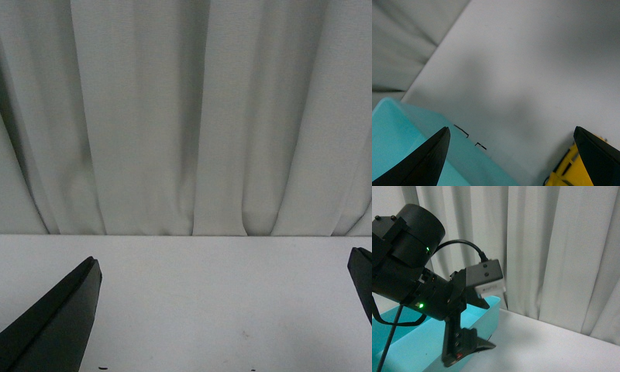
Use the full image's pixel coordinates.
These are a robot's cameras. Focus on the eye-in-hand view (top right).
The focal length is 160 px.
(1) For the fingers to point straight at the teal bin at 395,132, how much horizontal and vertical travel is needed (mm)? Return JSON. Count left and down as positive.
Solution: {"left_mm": 158, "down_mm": 92}
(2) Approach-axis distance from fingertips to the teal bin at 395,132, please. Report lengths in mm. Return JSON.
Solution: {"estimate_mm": 93}
